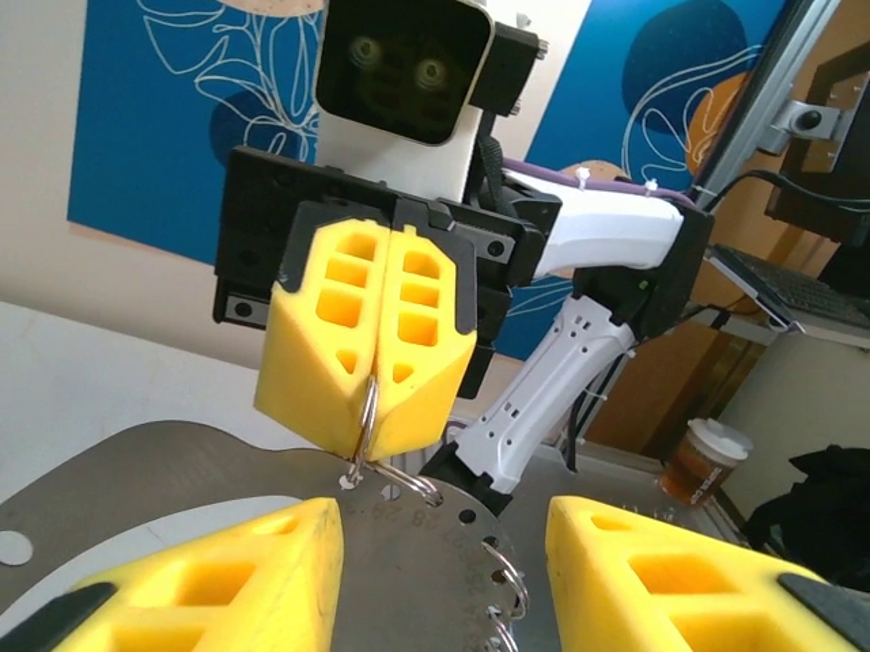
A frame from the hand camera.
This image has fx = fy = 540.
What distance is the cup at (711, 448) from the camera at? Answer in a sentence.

Seen from the camera, the cup at (711, 448) lies at a depth of 32.5 inches.

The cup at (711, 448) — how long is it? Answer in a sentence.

Lengthwise, the cup at (711, 448) comes in at around 5.7 inches.

